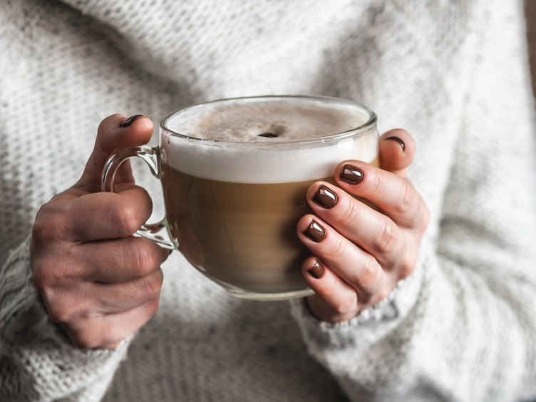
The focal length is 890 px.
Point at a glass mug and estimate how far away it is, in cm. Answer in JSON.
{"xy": [247, 183], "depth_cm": 40.7}
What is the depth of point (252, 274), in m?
0.432
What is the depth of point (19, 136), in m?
0.551
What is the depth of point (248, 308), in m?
0.638
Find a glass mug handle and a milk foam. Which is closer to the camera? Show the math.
Glass mug handle: at (153, 165), depth: about 44.3 cm
Milk foam: at (266, 149), depth: about 39.8 cm
Depths: 39.8 < 44.3
Closer to the camera: milk foam
